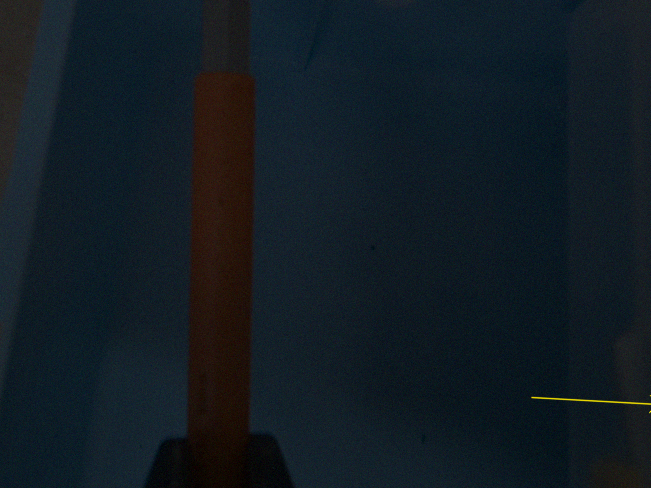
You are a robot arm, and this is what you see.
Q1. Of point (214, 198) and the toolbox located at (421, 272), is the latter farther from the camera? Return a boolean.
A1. true

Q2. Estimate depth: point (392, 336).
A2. 176 millimetres

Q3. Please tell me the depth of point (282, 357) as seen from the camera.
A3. 171 millimetres

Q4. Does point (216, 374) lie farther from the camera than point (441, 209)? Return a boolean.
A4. false

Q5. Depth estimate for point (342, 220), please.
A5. 177 millimetres

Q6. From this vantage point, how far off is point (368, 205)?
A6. 178 millimetres

